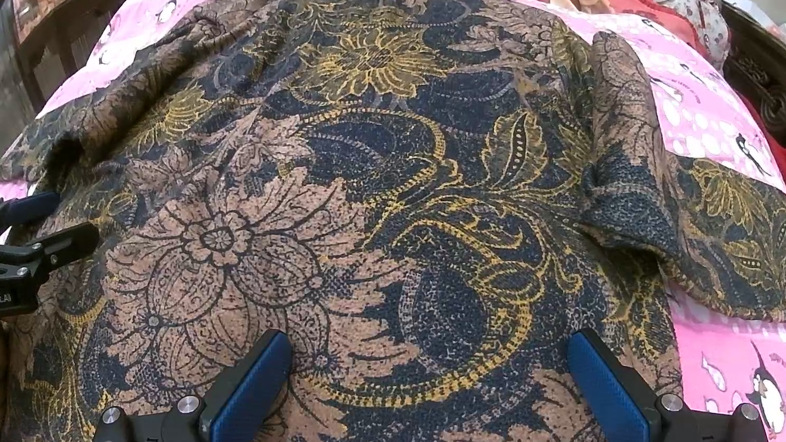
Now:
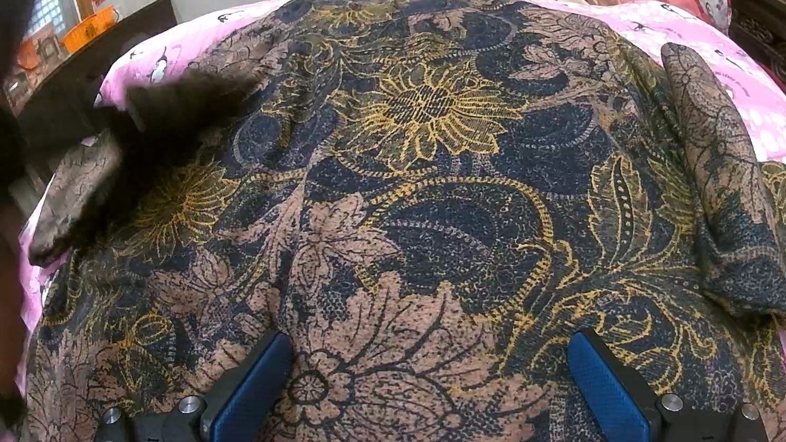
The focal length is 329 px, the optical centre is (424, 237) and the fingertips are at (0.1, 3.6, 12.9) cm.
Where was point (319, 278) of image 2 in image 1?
[250, 165]
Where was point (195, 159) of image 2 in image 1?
[184, 87]
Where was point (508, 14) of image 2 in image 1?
[470, 0]
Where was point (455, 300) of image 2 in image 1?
[343, 191]
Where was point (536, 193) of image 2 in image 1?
[437, 125]
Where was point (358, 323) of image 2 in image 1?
[267, 199]
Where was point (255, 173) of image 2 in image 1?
[226, 96]
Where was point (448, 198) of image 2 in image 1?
[363, 122]
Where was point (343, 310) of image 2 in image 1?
[260, 190]
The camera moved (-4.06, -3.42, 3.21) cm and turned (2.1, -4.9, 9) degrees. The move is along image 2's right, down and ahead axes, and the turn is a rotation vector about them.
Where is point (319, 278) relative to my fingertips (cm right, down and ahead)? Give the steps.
Same point in image 1: (250, 165)
Lens distortion: too large to triangulate
Depth by eye ≈ 12.3 cm
Right of the camera ≈ -4.1 cm
Down from the camera ≈ 1.6 cm
From the fingertips = (right, down, depth) - fingertips = (-4.1, 1.6, 12.3) - (0.1, 3.6, 12.9) = (-4.2, -2.0, -0.6) cm
Between the fingers? no
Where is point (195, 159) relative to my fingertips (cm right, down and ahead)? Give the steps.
Same point in image 1: (184, 87)
Lens distortion: too large to triangulate
Depth by eye ≈ 16.8 cm
Right of the camera ≈ -14.6 cm
Down from the camera ≈ -5.0 cm
From the fingertips = (right, down, depth) - fingertips = (-14.6, -5.0, 16.8) - (0.1, 3.6, 12.9) = (-14.7, -8.6, 3.9) cm
Between the fingers? no
